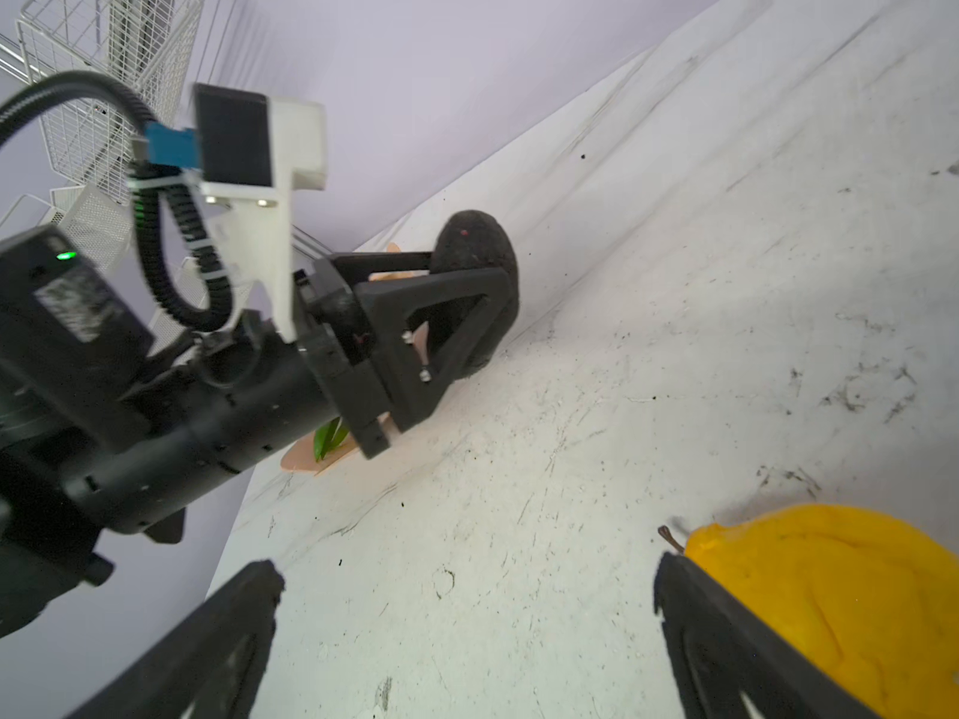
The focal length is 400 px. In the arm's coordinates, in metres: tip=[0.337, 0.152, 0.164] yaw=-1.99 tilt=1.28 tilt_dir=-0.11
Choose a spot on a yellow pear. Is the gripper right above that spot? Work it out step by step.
Yellow pear: pixel (866, 611)
Going straight down, the gripper lands at: (706, 642)
Gap right in the image ≈ 0.062 m
Gap up in the image ≈ -0.002 m
Image right, in the arm's axes = (cos(yaw), sin(yaw)) = (cos(-1.99), sin(-1.99)) = (-0.407, -0.913)
Image up, in the arm's axes = (-sin(yaw), cos(yaw)) = (0.913, -0.407)
Move = gap right × image right + gap up × image up = 0.062 × (-0.407, -0.913) + (-0.002) × (0.913, -0.407) = (-0.027, -0.056) m
New position = tip + move = (0.337, 0.152) + (-0.027, -0.056) = (0.310, 0.096) m
Distance to move = √((-0.027)² + (-0.056)²) = 0.062 m
Lined up (within 0.02 m)? 0.062 ≥ 0.02, so no
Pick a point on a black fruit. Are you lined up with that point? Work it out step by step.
Black fruit: pixel (473, 248)
Going straight down, the gripper lands at: (706, 642)
Gap right in the image ≈ -0.018 m
Gap up in the image ≈ 0.156 m
Image right, in the arm's axes = (cos(yaw), sin(yaw)) = (cos(-1.99), sin(-1.99)) = (-0.407, -0.913)
Image up, in the arm's axes = (-sin(yaw), cos(yaw)) = (0.913, -0.407)
Move = gap right × image right + gap up × image up = -0.018 × (-0.407, -0.913) + 0.156 × (0.913, -0.407) = (0.150, -0.047) m
New position = tip + move = (0.337, 0.152) + (0.150, -0.047) = (0.487, 0.105) m
Distance to move = √(0.150² + (-0.047)²) = 0.157 m
Lined up (within 0.02 m)? 0.157 ≥ 0.02, so no
